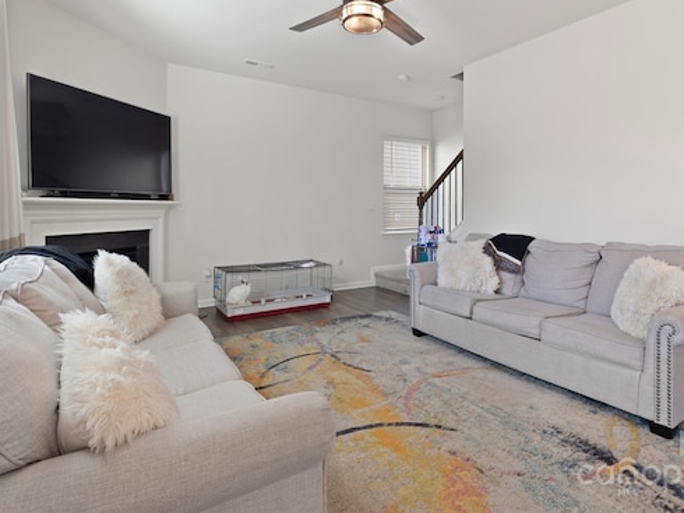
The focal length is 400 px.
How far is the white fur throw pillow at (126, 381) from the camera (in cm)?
97.8
